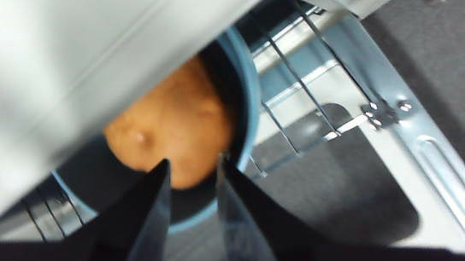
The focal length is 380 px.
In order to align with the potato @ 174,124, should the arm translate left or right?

left

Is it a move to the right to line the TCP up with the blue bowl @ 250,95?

yes

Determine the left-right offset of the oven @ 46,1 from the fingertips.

left 3.7cm

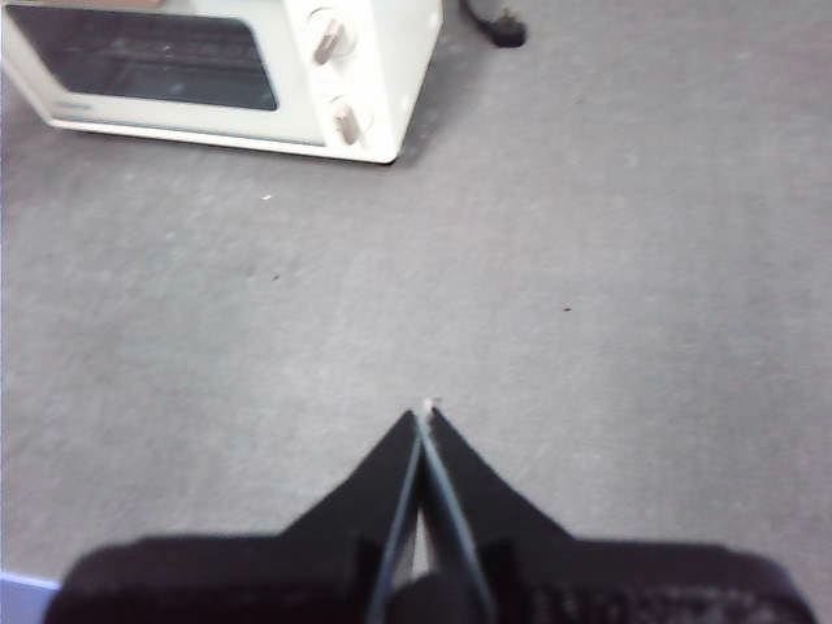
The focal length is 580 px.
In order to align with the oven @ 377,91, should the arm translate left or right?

left

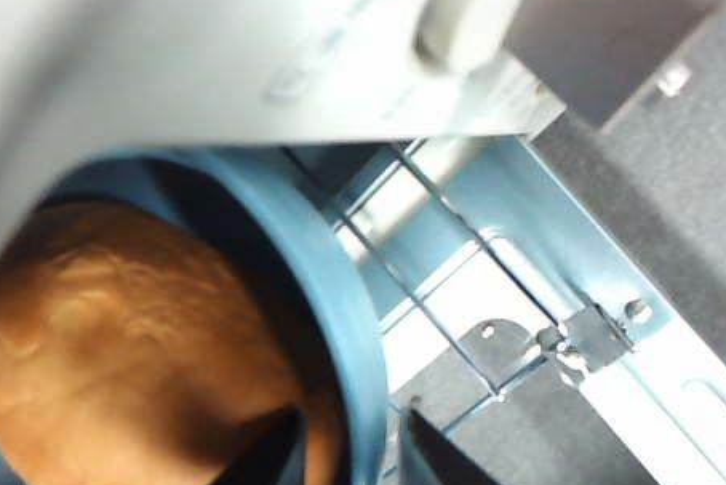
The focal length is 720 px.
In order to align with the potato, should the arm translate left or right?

left

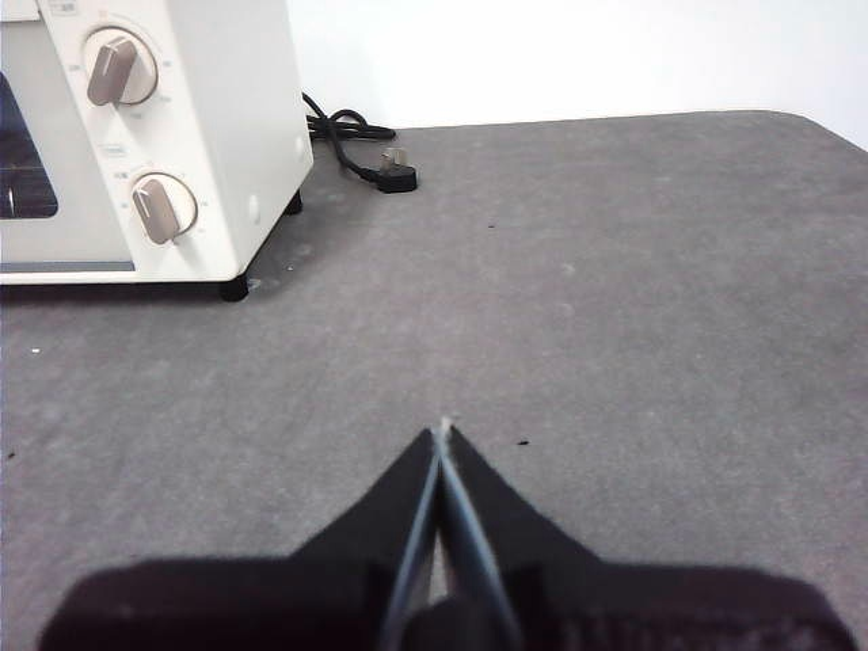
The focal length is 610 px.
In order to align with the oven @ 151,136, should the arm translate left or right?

left

